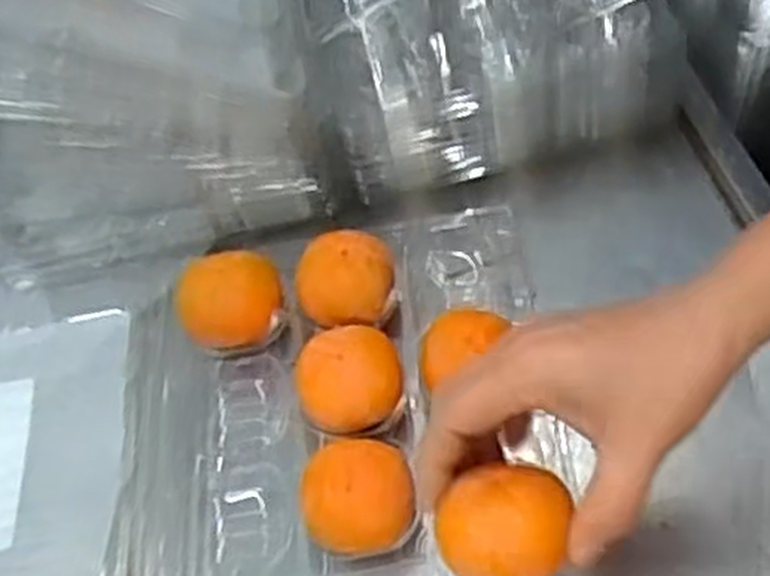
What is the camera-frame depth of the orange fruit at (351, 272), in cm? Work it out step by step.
Edges: (294, 278), (395, 278)
True size across the view ≈ 5.5 cm
Size in the image = 395 - 294 = 101 px
Focal length ≈ 970 px
Depth = focal length · true size / size in the image = 970 · 5.5 / 101 = 52.8 cm
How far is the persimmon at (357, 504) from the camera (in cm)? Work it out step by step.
Edges: (357, 438), (357, 557)
True size across the view ≈ 5.8 cm
Size in the image = 557 - 438 = 119 px
Depth = focal length · true size / size in the image = 970 · 5.8 / 119 = 47.3 cm
